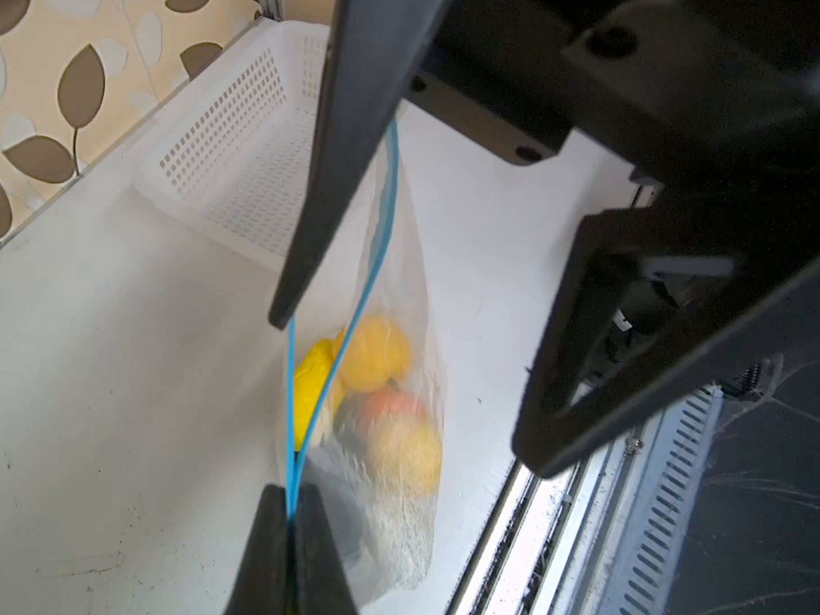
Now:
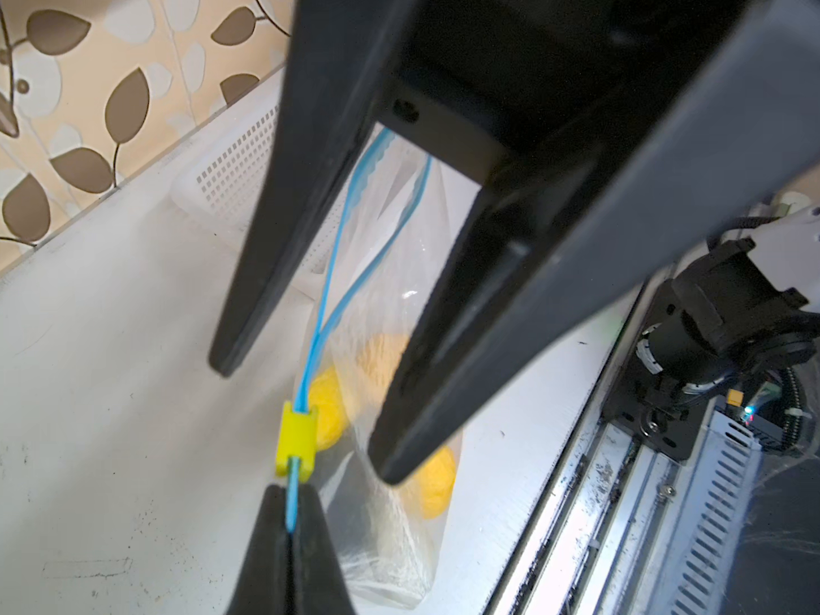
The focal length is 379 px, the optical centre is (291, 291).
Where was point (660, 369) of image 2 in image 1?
[629, 326]
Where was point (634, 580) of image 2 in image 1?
[604, 529]
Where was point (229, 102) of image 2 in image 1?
[192, 75]
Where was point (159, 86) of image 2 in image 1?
[114, 62]
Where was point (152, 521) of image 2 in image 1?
[142, 514]
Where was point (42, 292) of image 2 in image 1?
[10, 293]
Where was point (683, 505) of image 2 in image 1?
[650, 455]
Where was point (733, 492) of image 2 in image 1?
[696, 439]
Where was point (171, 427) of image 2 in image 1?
[153, 420]
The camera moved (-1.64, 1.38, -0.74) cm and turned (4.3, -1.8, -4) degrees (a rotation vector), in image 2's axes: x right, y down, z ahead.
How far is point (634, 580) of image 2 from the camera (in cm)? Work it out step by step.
Match in image 1: (604, 529)
Lens distortion: small, but non-square pixels can throw off triangulation
Estimated depth: about 31.7 cm
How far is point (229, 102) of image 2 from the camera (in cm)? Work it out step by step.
Match in image 1: (192, 75)
Lens distortion: small, but non-square pixels can throw off triangulation
Estimated depth: about 78.8 cm
